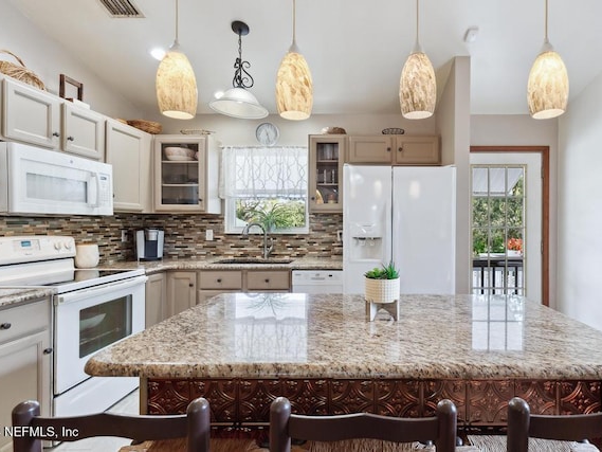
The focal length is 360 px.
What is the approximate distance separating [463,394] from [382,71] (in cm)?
284

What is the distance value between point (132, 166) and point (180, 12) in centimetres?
133

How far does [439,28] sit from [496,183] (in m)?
1.83

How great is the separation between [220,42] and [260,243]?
1.92m

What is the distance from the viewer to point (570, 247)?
3510 mm

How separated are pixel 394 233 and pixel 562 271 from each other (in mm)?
2050

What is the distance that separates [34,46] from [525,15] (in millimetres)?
3573

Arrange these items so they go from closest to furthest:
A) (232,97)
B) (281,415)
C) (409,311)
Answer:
(281,415) → (409,311) → (232,97)

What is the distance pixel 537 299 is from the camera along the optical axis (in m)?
3.79

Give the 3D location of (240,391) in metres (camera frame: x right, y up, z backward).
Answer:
(-0.18, -0.49, -1.08)

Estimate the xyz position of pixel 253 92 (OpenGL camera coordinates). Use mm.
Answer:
(-461, 1288, -3506)

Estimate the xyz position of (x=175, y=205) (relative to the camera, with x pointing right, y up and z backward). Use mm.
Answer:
(-1223, 195, -3516)

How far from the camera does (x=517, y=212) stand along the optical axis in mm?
3812

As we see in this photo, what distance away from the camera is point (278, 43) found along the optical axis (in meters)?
2.93

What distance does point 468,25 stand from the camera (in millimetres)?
2689

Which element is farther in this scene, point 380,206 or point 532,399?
point 380,206

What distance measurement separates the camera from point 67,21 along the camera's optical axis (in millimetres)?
2723

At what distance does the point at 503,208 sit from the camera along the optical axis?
383cm

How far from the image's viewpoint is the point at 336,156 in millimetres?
3567

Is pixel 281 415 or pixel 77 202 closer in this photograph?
pixel 281 415

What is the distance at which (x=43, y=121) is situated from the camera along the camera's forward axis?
2306mm

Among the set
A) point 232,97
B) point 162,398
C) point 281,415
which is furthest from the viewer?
point 232,97

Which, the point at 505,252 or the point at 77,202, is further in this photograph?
the point at 505,252
